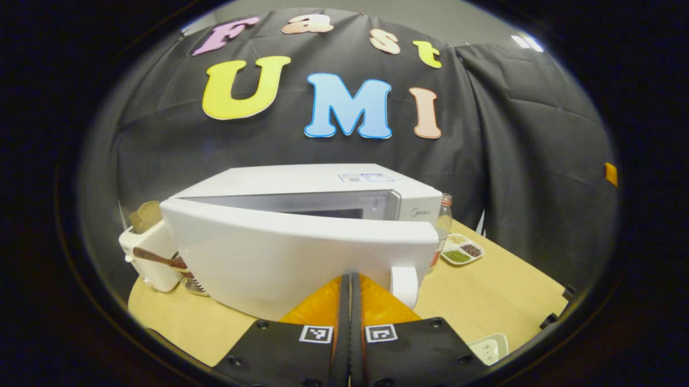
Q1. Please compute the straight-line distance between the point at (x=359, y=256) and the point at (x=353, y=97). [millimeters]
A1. 733 millimeters

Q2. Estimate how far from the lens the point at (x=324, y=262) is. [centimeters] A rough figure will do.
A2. 14 centimeters

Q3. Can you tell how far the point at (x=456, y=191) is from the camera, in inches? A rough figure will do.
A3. 33 inches

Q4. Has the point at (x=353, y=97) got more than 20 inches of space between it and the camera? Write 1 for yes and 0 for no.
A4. 1

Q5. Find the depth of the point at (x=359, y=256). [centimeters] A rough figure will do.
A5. 14 centimeters

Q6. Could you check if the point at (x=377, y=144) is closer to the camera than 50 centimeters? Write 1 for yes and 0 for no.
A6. 0

